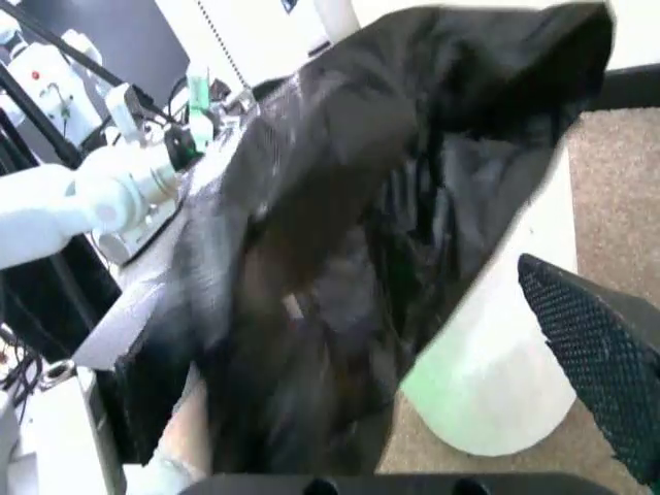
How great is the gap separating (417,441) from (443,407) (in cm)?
10.6

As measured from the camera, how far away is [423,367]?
0.288 metres

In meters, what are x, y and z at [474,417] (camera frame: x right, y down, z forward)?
(0.140, 0.118, 0.308)

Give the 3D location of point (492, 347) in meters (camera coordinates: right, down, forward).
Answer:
(0.132, 0.058, 0.261)

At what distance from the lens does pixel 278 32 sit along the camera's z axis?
1.359m

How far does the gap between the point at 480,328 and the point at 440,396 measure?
83mm

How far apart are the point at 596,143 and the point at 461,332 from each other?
463 mm

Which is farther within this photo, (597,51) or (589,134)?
(589,134)

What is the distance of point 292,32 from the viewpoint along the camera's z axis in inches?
54.56

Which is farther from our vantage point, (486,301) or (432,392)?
(432,392)

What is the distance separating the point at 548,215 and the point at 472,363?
0.102 meters

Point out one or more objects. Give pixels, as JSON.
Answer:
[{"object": "bag", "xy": [351, 227]}]

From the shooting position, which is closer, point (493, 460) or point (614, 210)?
point (493, 460)

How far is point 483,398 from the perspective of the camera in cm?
29.1

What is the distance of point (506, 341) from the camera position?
0.263m

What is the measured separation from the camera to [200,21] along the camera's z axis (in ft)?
4.085

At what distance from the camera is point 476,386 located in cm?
28.1

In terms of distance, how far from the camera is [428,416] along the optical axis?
36.8 centimetres
